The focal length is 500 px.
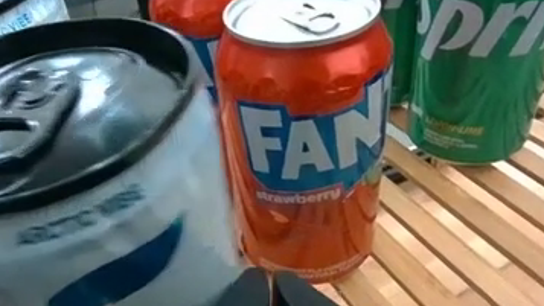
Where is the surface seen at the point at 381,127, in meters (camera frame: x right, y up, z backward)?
(0.040, 0.009, -0.189)

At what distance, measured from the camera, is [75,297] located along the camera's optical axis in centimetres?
7.4

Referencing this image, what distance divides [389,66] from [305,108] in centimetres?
3.5

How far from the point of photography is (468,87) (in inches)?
10.04

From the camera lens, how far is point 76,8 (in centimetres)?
277.3

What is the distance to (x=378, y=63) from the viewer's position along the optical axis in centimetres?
17.1

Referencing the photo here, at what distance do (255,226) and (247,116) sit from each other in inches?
2.29

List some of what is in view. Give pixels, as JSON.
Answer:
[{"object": "silver can", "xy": [44, 184]}]

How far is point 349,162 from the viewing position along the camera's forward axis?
183 millimetres

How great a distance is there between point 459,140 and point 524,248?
64 mm

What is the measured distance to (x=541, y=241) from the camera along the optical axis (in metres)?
0.249

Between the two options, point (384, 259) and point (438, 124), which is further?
point (438, 124)

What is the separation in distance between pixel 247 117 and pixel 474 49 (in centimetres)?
12.7

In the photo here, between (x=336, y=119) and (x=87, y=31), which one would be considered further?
(x=336, y=119)

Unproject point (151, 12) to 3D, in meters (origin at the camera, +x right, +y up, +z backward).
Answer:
(-0.056, 0.065, -0.232)

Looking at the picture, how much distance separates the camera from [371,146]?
18.7cm

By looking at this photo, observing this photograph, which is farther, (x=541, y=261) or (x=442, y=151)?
(x=442, y=151)

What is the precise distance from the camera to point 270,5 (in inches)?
7.24
